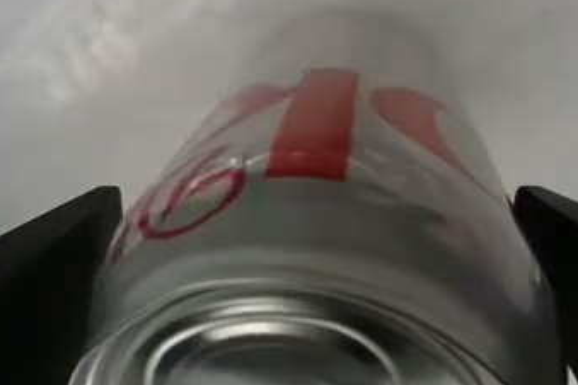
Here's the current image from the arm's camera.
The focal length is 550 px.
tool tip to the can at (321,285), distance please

3.6 centimeters

